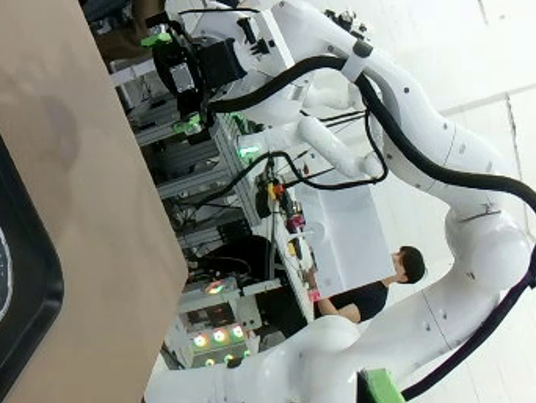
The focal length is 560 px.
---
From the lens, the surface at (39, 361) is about 523 mm away.
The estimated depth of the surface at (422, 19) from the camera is 3837 mm.
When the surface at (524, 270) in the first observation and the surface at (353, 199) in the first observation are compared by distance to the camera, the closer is the surface at (524, 270) in the first observation.
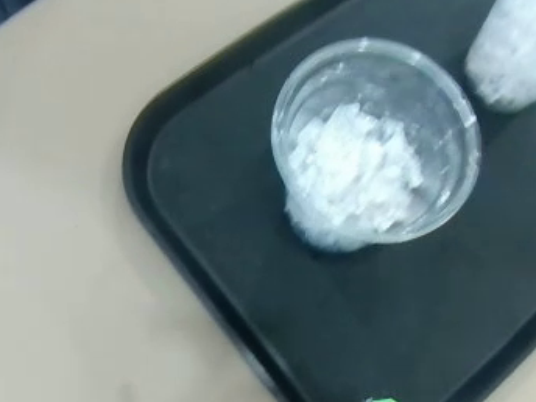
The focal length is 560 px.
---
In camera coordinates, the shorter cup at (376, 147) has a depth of 291 mm.
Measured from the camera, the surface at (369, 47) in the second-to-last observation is 773 mm away.
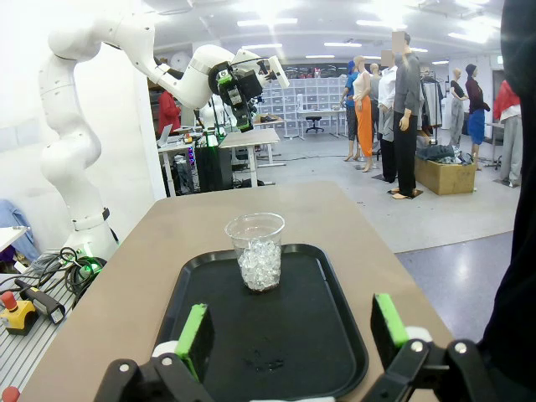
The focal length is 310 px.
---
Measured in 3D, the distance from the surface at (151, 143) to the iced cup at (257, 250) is 1720 mm.
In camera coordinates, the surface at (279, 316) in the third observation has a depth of 397 mm.
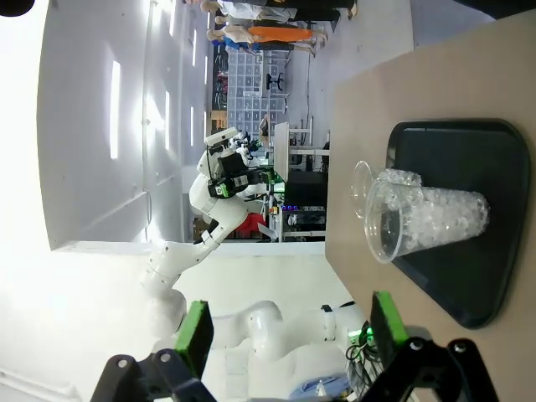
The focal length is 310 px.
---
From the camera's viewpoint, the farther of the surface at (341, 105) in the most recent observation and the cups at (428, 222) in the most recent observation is the surface at (341, 105) in the most recent observation.
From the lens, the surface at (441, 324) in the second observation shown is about 329 mm away.
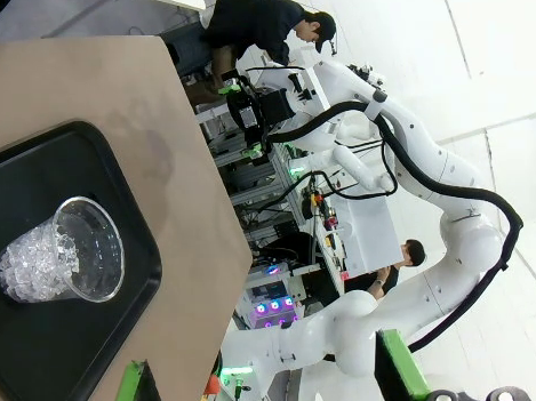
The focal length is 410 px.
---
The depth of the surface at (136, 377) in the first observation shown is 731 mm.
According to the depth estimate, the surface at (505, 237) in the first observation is 759 mm from the camera.
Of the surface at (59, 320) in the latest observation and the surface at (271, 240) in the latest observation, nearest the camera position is the surface at (59, 320) in the latest observation.
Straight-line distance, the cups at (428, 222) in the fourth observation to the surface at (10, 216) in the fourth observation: 1803 mm.
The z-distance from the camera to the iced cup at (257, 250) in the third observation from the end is 422 mm.
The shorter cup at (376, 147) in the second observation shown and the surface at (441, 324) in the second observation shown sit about 120 mm from each other.
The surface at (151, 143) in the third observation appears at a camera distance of 1898 mm.
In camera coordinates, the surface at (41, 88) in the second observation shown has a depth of 355 mm.
